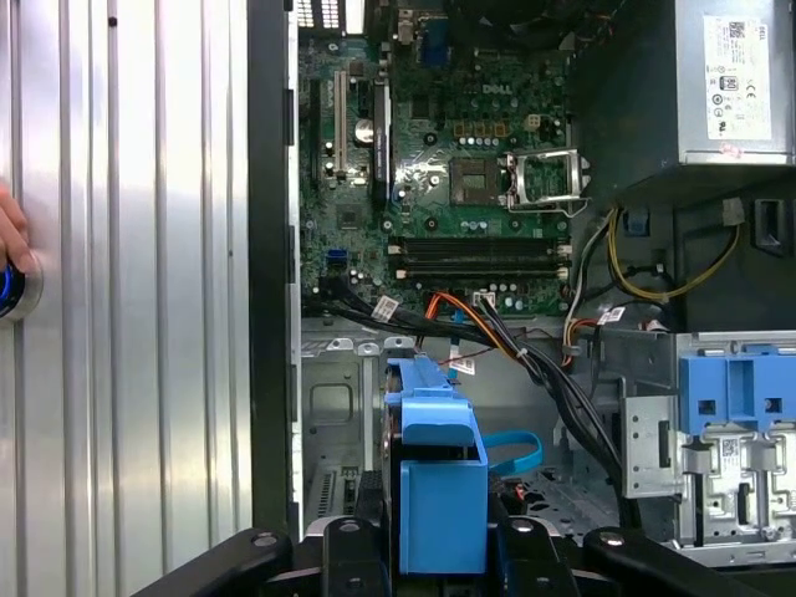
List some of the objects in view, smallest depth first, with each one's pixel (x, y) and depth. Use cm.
black cable bundle: [576, 411], 34.2 cm
black cable bundle: [336, 297], 38.4 cm
green motherboard: [403, 180], 43.1 cm

